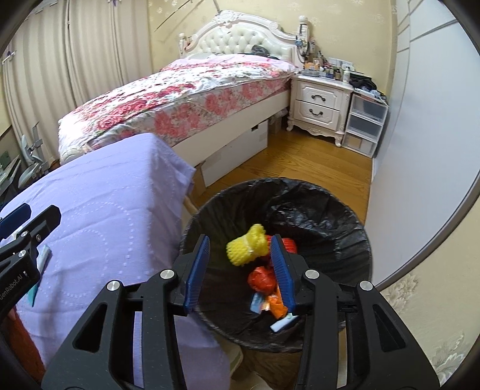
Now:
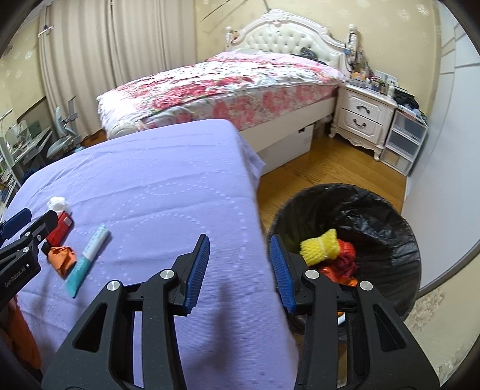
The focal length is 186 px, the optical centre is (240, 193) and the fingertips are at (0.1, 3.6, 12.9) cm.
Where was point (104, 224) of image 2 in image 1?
[45, 245]
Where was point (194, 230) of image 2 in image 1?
[99, 242]
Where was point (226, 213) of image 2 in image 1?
[122, 225]
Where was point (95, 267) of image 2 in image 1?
[42, 280]
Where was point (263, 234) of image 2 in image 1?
[155, 242]
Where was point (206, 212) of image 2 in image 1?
[109, 226]
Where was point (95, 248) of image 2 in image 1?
[41, 265]
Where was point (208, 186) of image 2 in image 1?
[114, 202]
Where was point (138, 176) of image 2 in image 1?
[72, 200]
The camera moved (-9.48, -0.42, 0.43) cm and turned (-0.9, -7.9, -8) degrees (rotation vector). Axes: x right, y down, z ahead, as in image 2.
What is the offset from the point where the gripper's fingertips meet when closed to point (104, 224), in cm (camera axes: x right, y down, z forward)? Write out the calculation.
Match in image 1: (45, 245)
Lens distortion: too large to triangulate
Estimated depth ≈ 17.8 cm
Right of the camera ≈ -16.5 cm
Down from the camera ≈ 3.8 cm
Offset = (right, down, depth) − fingertips = (-16.5, 3.8, 17.8) − (0.1, 3.6, 12.9) = (-16.6, 0.2, 4.9) cm
If I closed now, would that point be between the fingertips? no
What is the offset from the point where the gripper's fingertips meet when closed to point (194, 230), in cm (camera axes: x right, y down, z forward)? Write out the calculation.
Match in image 1: (99, 242)
Lens distortion: too large to triangulate
Estimated depth ≈ 17.0 cm
Right of the camera ≈ -4.4 cm
Down from the camera ≈ 3.5 cm
Offset = (right, down, depth) − fingertips = (-4.4, 3.5, 17.0) − (0.1, 3.6, 12.9) = (-4.5, -0.1, 4.1) cm
If I closed now, would that point be between the fingertips? no
